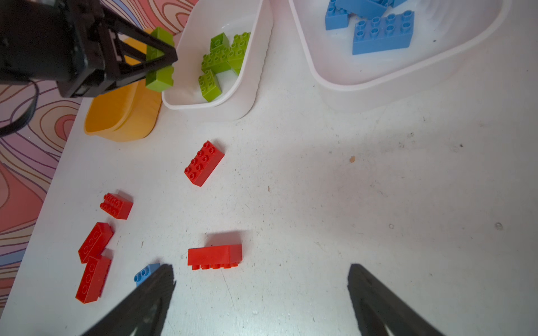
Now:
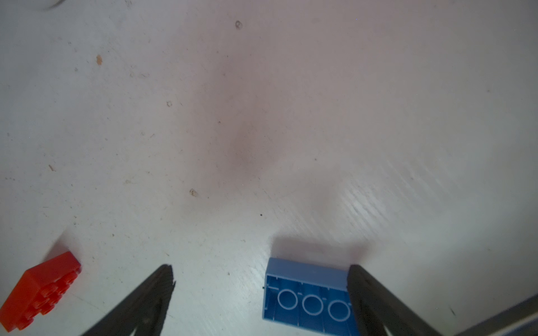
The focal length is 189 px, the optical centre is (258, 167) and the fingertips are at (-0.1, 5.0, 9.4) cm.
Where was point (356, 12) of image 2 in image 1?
out of view
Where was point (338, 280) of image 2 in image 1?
out of view
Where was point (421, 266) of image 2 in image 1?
out of view
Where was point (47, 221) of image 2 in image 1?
[241, 214]
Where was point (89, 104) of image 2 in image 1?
[324, 177]
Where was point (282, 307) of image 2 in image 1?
out of view
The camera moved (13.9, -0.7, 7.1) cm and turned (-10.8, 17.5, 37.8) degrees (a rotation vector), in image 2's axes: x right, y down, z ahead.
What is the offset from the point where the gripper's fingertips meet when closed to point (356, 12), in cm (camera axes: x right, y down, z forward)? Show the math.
In image 1: out of view, so can't triangulate
Estimated depth ≈ 12.2 cm
Right of the camera ≈ 6.4 cm
Down from the camera ≈ -9.4 cm
Offset = (right, down, depth) - fingertips = (6.4, -9.4, 12.2) - (-0.1, 5.0, 9.4) = (6.5, -14.4, 2.8) cm
Between the fingers? no
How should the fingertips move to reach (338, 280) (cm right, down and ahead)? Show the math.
In image 1: out of view, so can't triangulate
Estimated depth ≈ 11.9 cm
Right of the camera ≈ 5.1 cm
Down from the camera ≈ 6.7 cm
Offset = (right, down, depth) - fingertips = (5.1, 6.7, 11.9) - (-0.1, 5.0, 9.4) = (5.2, 1.7, 2.5) cm
Between the fingers? no
